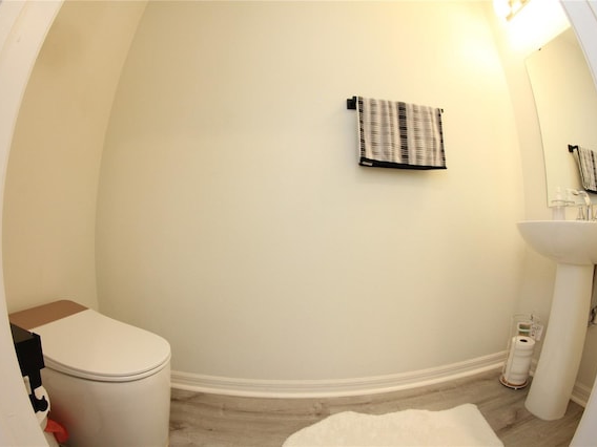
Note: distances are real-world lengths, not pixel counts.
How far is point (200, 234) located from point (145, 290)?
1.45 ft

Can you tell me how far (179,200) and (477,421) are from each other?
184 centimetres

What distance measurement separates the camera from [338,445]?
1.00m

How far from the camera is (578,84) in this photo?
119 centimetres

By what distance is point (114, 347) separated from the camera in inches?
36.8

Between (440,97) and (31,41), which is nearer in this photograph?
(31,41)

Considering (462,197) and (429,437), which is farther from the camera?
(462,197)

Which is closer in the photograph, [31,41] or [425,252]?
[31,41]

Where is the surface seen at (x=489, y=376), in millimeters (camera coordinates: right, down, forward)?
(1178, 940, 1410)

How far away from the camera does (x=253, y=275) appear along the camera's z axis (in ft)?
4.38

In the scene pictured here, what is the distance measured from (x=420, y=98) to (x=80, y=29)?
1.78 m

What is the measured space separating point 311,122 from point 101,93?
115cm

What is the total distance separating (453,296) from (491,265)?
0.33 meters

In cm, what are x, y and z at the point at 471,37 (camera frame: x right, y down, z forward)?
(110, -118, 147)

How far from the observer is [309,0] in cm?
134

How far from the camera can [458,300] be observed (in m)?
1.43

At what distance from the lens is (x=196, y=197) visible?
134 centimetres

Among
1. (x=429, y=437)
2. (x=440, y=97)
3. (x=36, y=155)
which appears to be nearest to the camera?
(x=429, y=437)

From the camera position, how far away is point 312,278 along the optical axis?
4.37 feet

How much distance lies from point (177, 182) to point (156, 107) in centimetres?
43

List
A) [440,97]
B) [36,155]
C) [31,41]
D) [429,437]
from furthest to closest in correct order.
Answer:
[440,97] > [36,155] > [429,437] > [31,41]

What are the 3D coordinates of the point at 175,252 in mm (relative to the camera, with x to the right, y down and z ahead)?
(-664, 158, 1364)

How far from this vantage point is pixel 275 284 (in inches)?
52.5
